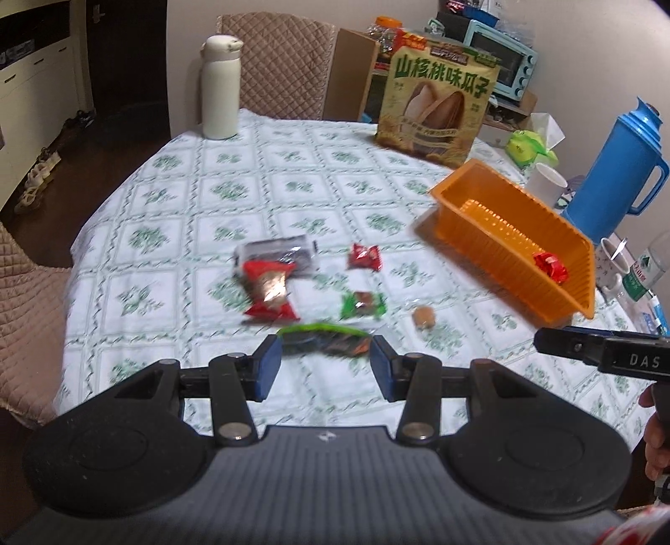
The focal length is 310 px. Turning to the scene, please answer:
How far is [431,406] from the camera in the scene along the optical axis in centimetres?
7.0

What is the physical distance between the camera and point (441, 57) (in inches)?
16.53

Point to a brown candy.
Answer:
(423, 317)

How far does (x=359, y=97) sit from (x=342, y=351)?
3.291 feet

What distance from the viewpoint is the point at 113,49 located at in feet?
5.816

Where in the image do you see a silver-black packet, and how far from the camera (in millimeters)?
[278, 251], 322 millimeters

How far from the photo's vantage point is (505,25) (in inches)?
37.16

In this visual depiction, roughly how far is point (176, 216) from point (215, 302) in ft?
0.477

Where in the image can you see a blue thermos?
[619,167]

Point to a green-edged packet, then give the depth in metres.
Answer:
(324, 340), 0.265 metres

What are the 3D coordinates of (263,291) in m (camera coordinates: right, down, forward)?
(-0.057, 0.024, 0.278)

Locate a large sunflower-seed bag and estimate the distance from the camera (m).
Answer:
(441, 100), 0.475 m

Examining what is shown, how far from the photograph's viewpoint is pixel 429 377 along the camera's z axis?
0.282 feet

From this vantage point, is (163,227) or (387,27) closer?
(163,227)

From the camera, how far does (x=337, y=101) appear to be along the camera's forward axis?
1.174 metres

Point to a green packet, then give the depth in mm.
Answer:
(363, 304), 305 mm

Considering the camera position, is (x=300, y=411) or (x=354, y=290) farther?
(x=354, y=290)

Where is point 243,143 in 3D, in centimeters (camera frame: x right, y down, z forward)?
(-14.6, -21.3, 50.5)

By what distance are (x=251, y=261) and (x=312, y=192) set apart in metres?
0.171

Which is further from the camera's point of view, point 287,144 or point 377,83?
point 377,83

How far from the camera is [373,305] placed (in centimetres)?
30.6

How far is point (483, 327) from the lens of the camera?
0.326 metres

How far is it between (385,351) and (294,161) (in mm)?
425
